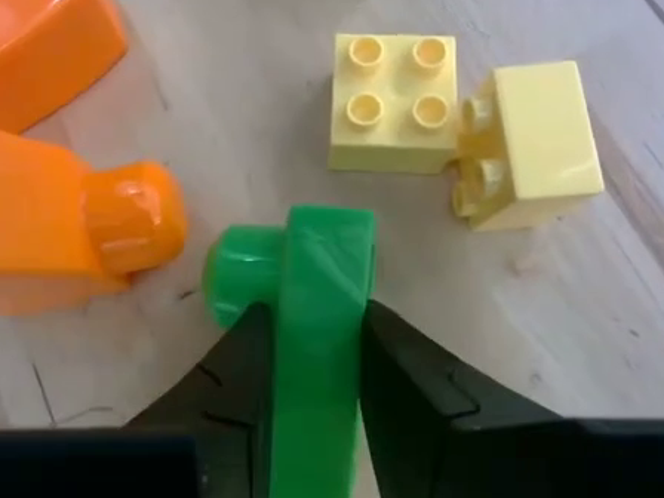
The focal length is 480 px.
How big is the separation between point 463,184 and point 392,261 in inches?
1.07

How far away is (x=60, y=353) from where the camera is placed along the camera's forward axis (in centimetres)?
12.4

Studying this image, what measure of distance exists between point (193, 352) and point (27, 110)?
84mm

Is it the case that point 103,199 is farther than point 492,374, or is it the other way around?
point 492,374

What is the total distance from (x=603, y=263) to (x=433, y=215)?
4.7cm

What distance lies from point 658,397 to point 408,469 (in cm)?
9.4

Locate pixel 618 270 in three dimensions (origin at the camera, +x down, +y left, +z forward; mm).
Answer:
(6, -76, 139)

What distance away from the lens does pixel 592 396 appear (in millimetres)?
132

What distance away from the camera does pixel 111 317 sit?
0.127 metres

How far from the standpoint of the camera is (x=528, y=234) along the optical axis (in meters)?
0.138

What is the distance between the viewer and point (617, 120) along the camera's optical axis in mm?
146

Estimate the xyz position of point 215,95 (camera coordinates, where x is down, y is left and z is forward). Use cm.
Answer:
(-4.5, 3.5, 14.0)

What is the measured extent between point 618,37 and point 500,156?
0.074m

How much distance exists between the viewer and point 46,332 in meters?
0.125

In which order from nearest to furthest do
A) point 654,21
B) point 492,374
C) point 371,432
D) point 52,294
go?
1. point 371,432
2. point 52,294
3. point 492,374
4. point 654,21

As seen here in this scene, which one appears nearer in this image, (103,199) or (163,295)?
(103,199)

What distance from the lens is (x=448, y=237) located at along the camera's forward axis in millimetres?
137

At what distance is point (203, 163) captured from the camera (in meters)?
0.136

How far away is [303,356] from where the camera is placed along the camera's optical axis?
0.322 feet

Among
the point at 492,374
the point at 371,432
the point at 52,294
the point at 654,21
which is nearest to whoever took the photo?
the point at 371,432

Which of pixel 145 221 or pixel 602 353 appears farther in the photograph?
pixel 602 353

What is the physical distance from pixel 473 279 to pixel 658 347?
0.050 metres

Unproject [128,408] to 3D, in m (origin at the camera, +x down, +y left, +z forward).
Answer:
(0.043, 0.054, 0.123)
